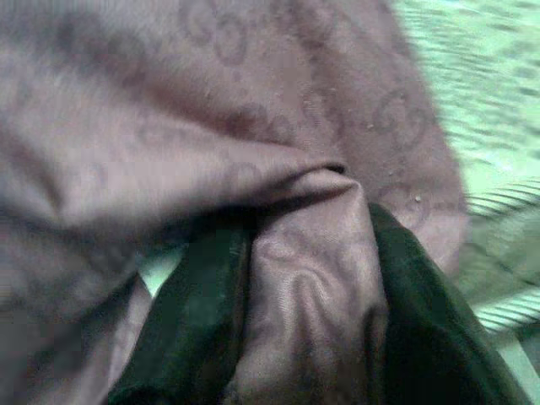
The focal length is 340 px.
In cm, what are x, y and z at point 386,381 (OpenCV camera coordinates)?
(2.1, 3.2, 6.2)

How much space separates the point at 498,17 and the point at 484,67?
1.79 inches

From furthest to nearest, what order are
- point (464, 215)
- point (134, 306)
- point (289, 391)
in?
point (464, 215), point (134, 306), point (289, 391)

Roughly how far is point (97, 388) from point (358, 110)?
0.324ft

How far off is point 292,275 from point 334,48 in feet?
0.21

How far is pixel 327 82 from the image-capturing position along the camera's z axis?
0.310ft

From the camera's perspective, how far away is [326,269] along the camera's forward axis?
7.0 cm

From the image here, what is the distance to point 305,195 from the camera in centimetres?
7.7

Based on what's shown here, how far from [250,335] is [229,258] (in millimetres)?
15

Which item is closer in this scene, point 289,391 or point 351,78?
point 289,391

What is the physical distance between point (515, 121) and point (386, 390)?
12.6 cm

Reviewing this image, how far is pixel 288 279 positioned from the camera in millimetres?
68

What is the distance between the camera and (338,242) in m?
0.07

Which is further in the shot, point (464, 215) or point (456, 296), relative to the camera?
point (464, 215)

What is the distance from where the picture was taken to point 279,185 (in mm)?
74

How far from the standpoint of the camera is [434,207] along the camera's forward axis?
0.348 ft

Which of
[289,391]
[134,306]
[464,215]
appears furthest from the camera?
[464,215]

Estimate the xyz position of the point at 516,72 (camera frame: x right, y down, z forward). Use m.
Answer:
(0.114, -0.059, 0.158)

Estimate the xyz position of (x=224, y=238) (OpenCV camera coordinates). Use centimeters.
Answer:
(-1.0, 0.8, 7.3)

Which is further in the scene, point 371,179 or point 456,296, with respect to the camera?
point 371,179

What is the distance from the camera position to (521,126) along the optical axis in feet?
0.45

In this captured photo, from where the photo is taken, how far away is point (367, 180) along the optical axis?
101 mm

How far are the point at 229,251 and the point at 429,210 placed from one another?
0.07 meters
